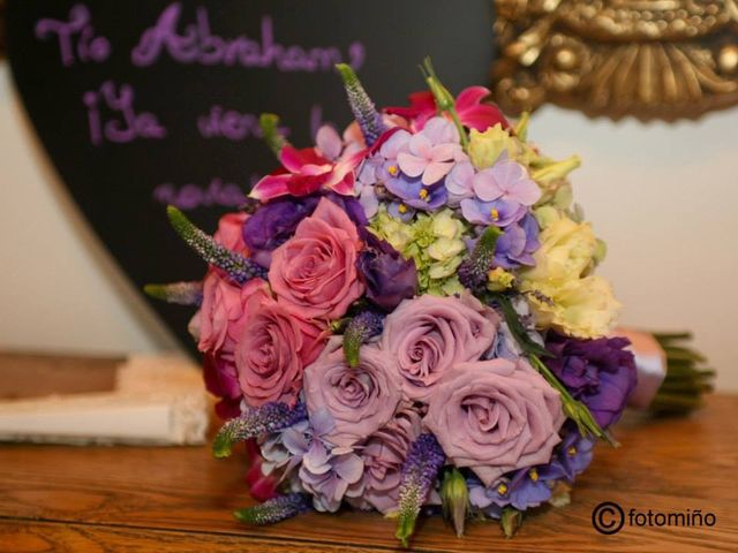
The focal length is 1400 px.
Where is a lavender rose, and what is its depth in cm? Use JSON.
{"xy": [495, 417], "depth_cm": 73.6}
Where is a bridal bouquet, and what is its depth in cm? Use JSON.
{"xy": [411, 319], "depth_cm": 74.2}
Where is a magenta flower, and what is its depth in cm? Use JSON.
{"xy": [462, 107], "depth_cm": 81.2}
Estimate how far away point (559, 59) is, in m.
0.99
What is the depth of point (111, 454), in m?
0.91
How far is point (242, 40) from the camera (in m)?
1.01
